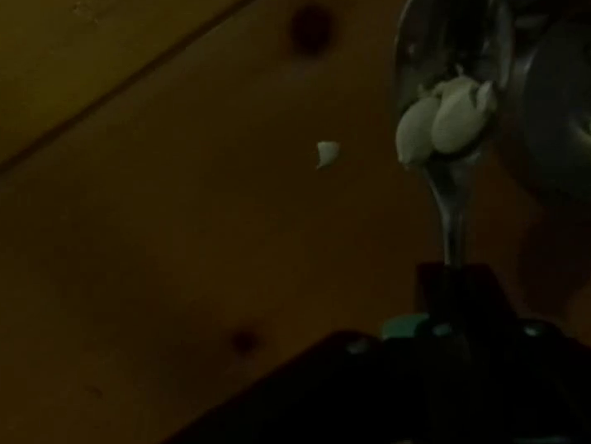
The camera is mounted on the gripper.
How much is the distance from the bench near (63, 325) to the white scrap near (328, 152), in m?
0.120m
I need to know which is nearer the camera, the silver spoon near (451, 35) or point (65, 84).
The silver spoon near (451, 35)
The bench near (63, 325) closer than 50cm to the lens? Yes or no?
Yes
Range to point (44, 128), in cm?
22.6cm
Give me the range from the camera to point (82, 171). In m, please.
0.229m
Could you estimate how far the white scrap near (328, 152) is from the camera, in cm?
23.5cm
